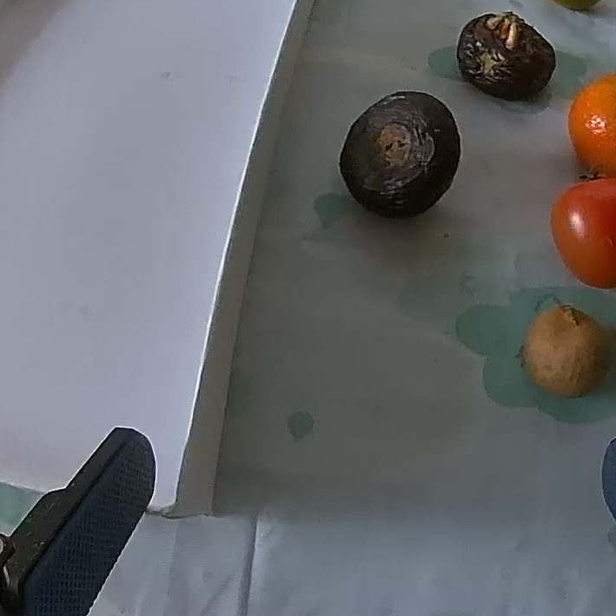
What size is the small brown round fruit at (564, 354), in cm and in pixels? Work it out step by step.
Actual size ≈ 2.3 cm
Opposite edges: (545, 390), (587, 315)
Size in the image = sqrt((587 - 545)^2 + (390 - 315)^2) = 86 px
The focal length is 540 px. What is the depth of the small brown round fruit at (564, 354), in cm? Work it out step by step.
Distance = focal length * actual size / size in the image = 540 * 2.3 / 86 = 14.4 cm
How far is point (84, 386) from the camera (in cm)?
14.5
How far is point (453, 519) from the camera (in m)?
0.13
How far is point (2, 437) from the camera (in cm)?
13.6
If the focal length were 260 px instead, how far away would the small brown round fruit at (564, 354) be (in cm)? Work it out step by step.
Distance = focal length * actual size / size in the image = 260 * 2.3 / 86 = 7.0 cm
